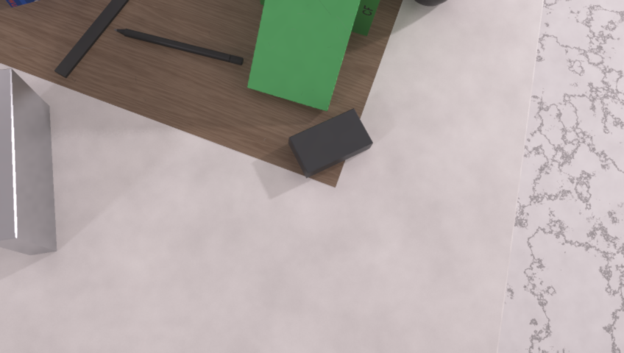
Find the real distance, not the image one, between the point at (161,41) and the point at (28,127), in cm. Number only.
14.9
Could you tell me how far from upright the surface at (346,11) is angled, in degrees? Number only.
43
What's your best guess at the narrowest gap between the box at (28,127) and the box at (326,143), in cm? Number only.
21.7
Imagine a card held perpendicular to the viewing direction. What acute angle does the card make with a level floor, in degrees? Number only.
16
